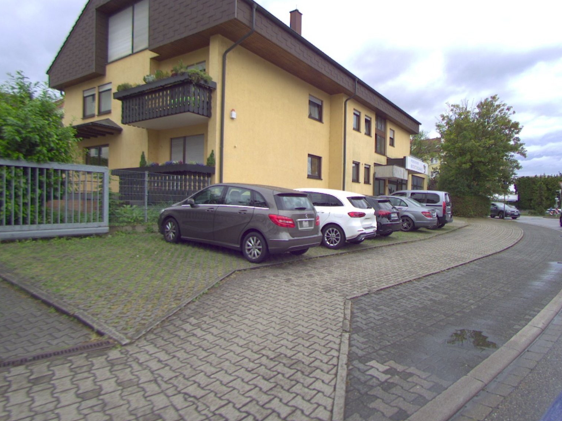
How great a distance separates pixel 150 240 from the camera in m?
8.98

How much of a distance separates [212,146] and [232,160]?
92 centimetres

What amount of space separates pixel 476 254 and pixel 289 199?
5676 millimetres

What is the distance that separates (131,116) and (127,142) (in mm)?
2384

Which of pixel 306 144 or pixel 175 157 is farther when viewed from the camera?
pixel 306 144

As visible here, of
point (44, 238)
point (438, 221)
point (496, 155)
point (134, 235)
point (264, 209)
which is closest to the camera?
point (264, 209)

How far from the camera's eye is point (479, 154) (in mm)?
29937

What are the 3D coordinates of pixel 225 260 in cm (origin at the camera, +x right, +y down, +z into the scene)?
(-111, 96, 738)

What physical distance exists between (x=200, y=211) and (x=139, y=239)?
1.83 meters

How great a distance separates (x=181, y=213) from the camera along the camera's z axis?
28.7 feet

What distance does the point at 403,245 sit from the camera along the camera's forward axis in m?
11.1

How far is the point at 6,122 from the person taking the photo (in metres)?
7.60

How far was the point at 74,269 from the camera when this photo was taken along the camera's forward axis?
19.2 feet

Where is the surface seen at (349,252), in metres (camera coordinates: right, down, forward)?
(1.75, 1.05, 9.41)

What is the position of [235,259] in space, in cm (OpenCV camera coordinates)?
(-94, 97, 756)

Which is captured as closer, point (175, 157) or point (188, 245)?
point (188, 245)

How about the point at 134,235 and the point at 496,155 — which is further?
the point at 496,155

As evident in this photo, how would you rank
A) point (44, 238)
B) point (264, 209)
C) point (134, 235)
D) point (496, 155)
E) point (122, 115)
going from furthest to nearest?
point (496, 155), point (122, 115), point (134, 235), point (44, 238), point (264, 209)

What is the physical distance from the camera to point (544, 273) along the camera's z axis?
7.82m

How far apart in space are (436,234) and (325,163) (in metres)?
6.68

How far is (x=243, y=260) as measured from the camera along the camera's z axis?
7548mm

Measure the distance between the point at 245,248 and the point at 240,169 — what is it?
21.2 ft

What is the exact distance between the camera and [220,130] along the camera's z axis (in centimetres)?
1271
